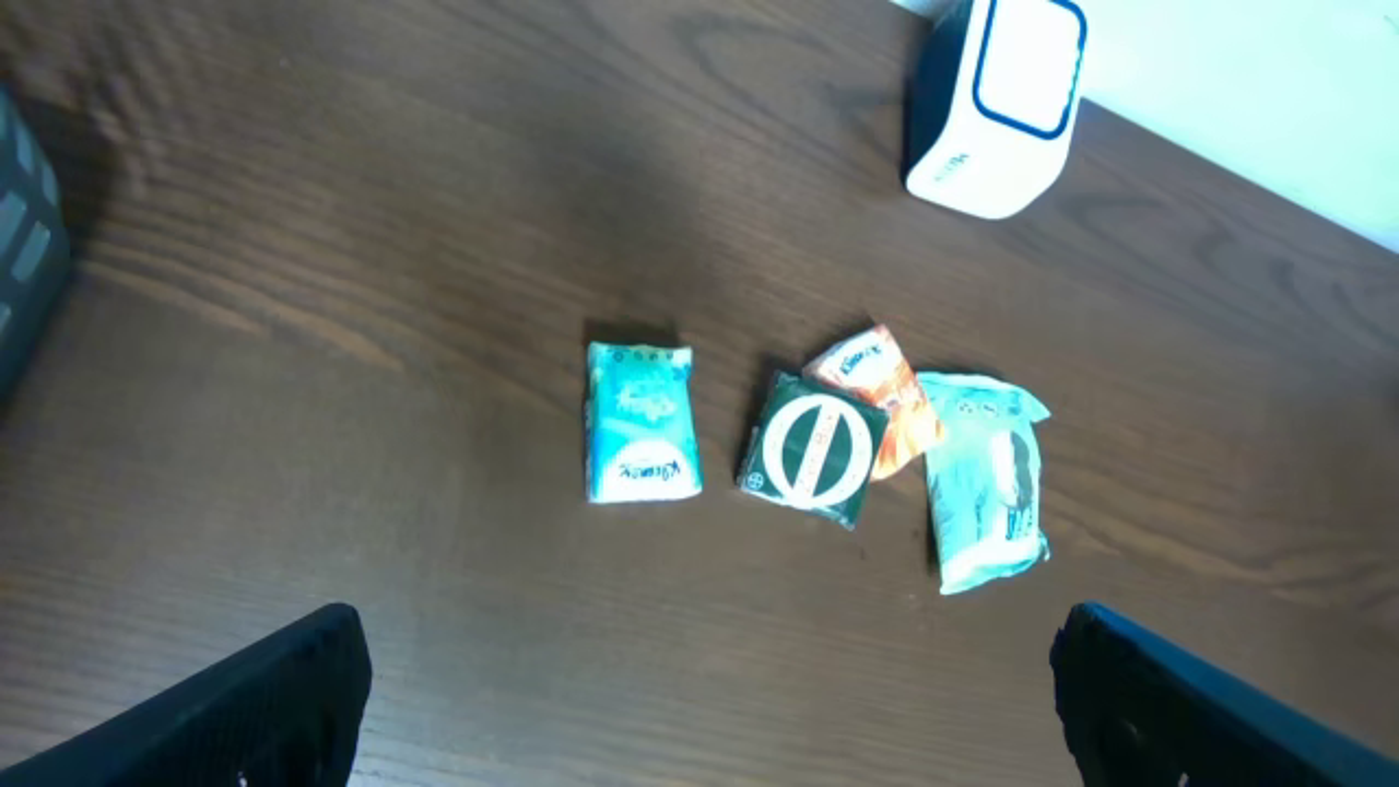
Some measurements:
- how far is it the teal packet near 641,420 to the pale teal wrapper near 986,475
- 7.7 in
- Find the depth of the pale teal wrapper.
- 15.3 in
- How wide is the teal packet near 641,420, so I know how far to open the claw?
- 2.0 in
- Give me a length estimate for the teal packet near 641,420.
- 2.9 in
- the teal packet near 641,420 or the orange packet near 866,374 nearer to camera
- the teal packet
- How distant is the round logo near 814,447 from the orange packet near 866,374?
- 2.3 in
